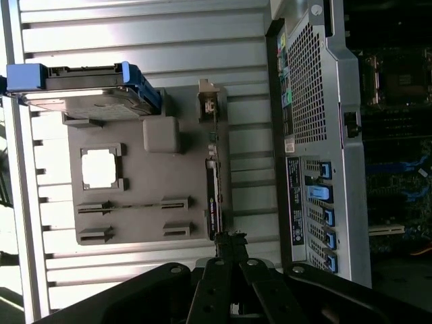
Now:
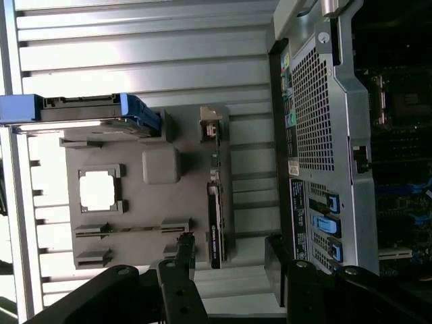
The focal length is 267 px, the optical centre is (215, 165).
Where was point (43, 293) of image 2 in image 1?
[47, 269]
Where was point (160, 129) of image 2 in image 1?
[160, 108]
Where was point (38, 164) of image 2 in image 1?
[41, 144]
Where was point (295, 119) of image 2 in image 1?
[291, 96]
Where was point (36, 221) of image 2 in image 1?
[40, 199]
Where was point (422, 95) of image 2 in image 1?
[415, 76]
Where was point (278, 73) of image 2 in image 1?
[275, 54]
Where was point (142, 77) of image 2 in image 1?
[143, 58]
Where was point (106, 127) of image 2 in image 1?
[108, 97]
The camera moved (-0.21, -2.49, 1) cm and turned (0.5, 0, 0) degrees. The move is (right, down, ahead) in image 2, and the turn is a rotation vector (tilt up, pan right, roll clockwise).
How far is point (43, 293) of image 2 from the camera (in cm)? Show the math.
In image 1: (47, 269)
Lens distortion: small
Corrected for the turn = (47, 269) rotated by (-0.5, 0, 0) degrees = (46, 272)
Disparity in y = 272 - 293 = -21 px
Pixels from centre = 272 - 165 = 107 px
Depth = (focal length · move down - pixels from centre · move ahead) / disparity = (267 · (-2.49) - 107 · 1) / (-21) = (-664.83 - 107) / (-21) = -771.83 / (-21) = 36.8 cm
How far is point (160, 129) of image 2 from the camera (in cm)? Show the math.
In image 1: (160, 108)
Lens distortion: small
Corrected for the turn = (160, 108) rotated by (-0.5, 0, 0) degrees = (160, 110)
Disparity in y = 110 - 129 = -19 px
Pixels from centre = 110 - 165 = -55 px
Depth = (focal length · move down - pixels from centre · move ahead) / disparity = (267 · (-2.49) - (-55) · 1) / (-19) = (-664.83 - (-55)) / (-19) = -609.83 / (-19) = 32.1 cm
